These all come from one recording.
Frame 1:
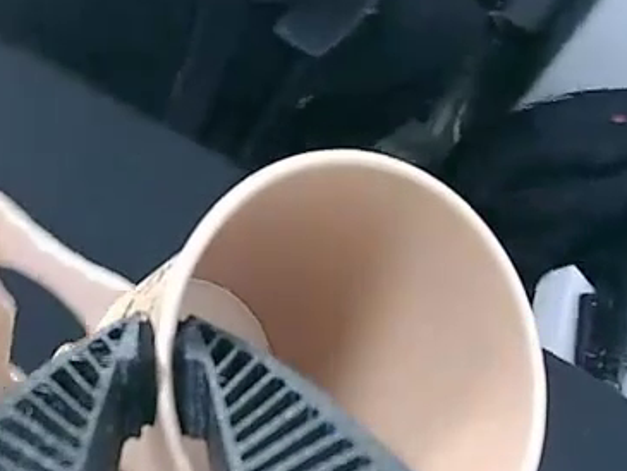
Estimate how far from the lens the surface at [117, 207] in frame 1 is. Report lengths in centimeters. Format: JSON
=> {"value_cm": 44.9}
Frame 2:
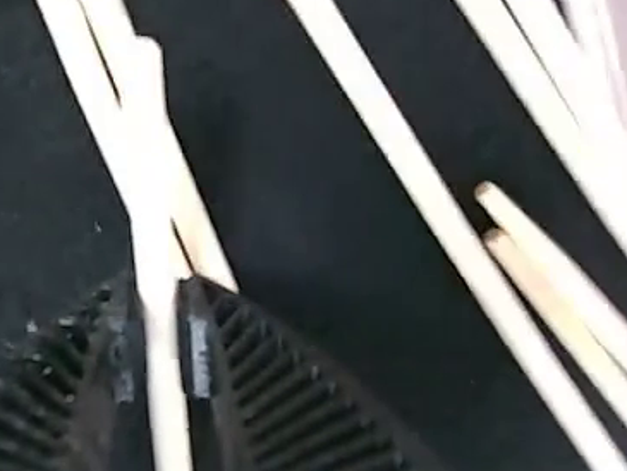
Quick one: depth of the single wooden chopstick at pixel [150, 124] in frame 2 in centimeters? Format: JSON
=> {"value_cm": 12.1}
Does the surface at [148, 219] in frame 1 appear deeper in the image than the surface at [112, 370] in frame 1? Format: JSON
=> {"value": true}
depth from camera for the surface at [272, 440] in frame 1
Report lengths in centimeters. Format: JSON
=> {"value_cm": 10.1}
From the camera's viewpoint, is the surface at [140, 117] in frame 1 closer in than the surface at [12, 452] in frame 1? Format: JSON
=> {"value": false}
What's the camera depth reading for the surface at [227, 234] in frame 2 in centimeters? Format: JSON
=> {"value_cm": 13.8}
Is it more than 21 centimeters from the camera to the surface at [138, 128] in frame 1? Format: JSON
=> {"value": true}
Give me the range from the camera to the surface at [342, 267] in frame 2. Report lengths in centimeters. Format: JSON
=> {"value_cm": 14.6}
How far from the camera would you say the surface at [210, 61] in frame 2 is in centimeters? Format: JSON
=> {"value_cm": 12.5}
